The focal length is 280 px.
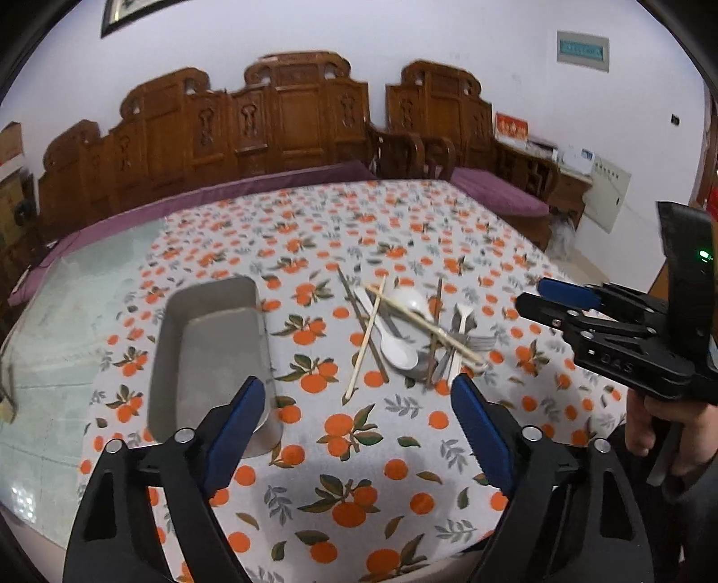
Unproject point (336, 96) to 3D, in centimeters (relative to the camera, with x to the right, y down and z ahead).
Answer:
(-10.8, -103.4, 107.9)

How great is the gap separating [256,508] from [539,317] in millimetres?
273

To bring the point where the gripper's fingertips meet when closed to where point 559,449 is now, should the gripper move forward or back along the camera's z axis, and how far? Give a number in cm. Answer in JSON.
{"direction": "back", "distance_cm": 7.0}

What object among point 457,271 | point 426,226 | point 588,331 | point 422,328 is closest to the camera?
point 588,331

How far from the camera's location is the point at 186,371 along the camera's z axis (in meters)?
0.27

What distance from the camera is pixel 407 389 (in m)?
0.28

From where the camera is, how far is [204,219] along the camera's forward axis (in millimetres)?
573

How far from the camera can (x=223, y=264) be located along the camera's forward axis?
0.43 meters

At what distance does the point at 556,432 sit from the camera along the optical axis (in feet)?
0.75

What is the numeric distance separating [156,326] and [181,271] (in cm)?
13.6

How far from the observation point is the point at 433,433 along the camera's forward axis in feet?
0.79

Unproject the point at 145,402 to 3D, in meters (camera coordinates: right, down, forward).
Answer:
(-0.252, 0.114, 0.239)

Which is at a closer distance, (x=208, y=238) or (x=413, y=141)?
(x=208, y=238)

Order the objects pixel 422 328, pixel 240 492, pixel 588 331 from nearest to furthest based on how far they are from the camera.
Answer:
1. pixel 588 331
2. pixel 240 492
3. pixel 422 328

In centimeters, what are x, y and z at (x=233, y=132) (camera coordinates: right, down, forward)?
(-60.0, -83.1, 103.4)

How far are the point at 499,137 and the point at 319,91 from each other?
3.725ft

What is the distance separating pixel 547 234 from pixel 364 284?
1.25 m

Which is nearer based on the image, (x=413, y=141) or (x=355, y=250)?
(x=355, y=250)

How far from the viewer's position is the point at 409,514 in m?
0.18

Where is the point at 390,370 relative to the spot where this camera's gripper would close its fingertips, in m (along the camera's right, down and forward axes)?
(0.035, 0.037, 0.166)

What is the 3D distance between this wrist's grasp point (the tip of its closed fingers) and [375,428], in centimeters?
14.4

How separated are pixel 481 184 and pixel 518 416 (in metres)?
1.18

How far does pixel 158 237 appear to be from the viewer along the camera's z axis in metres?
0.52

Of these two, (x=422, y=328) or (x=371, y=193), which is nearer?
(x=422, y=328)

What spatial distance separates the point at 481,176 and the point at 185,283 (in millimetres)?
1438

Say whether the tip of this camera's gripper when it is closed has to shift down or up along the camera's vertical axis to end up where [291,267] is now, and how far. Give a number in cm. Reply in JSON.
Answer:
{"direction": "up", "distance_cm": 9.4}

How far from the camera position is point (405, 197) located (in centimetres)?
67.0
